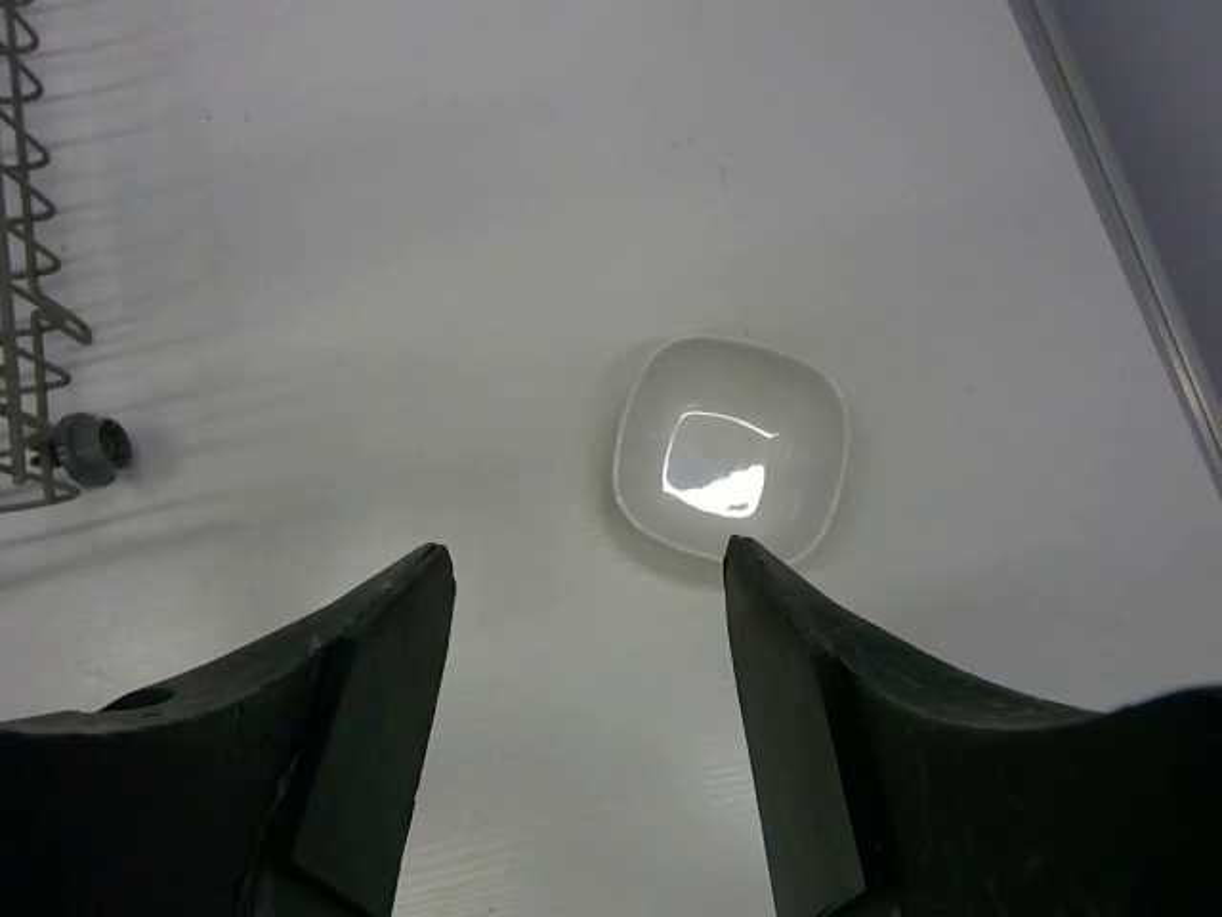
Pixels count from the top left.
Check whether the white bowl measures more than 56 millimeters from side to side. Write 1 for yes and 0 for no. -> 1
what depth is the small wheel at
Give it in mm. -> Around 334 millimeters.
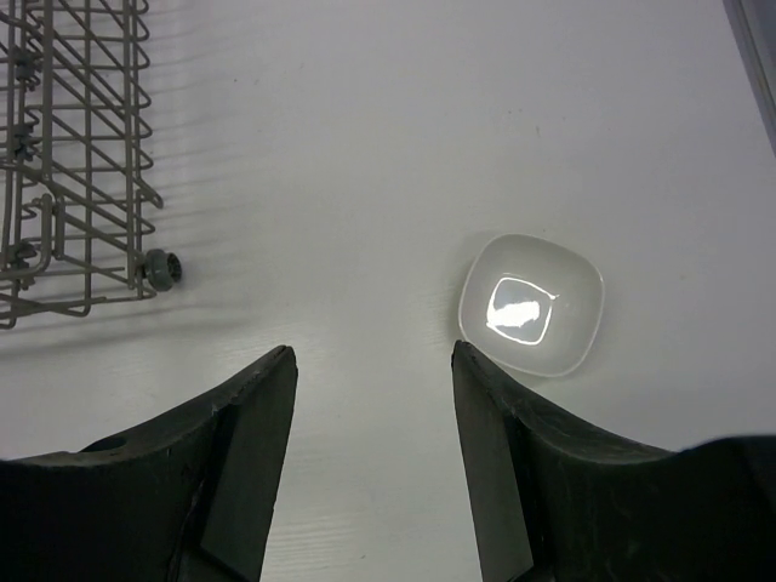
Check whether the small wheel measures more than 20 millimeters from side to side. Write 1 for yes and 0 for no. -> 1
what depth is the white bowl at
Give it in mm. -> Around 403 millimeters.
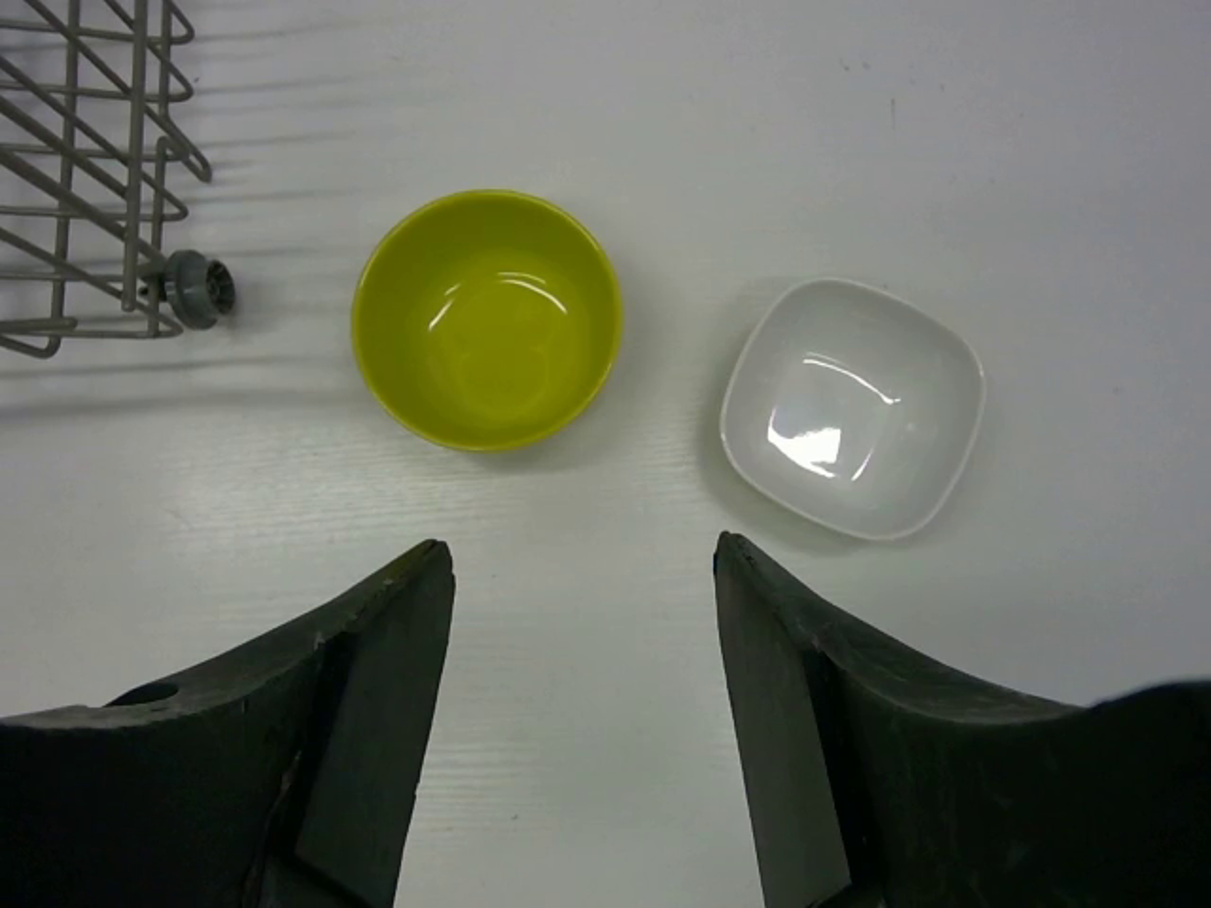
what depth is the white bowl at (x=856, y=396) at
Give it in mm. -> Around 347 millimeters.
